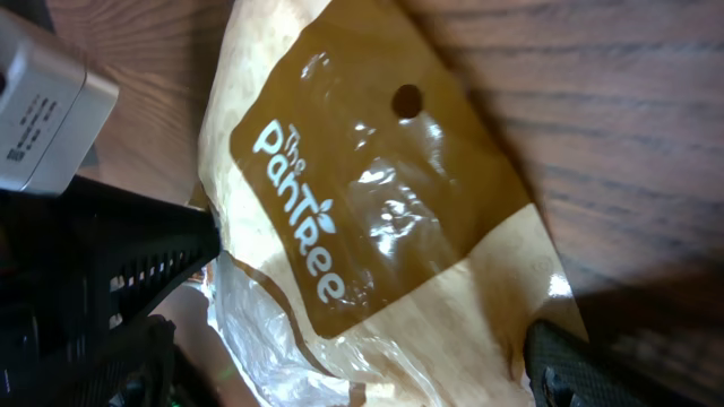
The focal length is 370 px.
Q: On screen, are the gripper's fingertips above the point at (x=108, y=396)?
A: yes
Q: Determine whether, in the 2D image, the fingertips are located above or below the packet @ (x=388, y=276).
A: below
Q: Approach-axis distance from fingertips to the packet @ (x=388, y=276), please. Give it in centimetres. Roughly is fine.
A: 2 cm
